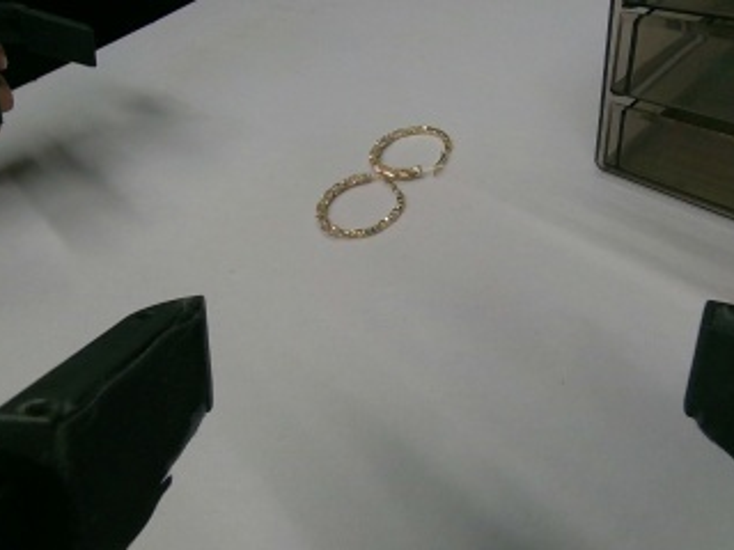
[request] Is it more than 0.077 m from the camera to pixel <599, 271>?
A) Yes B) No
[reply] A)
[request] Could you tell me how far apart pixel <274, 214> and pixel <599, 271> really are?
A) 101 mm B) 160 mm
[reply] B)
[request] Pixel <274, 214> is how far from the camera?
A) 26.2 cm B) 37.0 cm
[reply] A)
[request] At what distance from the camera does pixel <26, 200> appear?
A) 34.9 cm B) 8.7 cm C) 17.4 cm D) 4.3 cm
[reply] A)
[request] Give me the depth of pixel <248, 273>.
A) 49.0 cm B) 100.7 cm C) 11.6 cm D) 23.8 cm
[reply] D)
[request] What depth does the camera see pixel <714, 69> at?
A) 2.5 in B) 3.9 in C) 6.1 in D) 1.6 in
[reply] C)
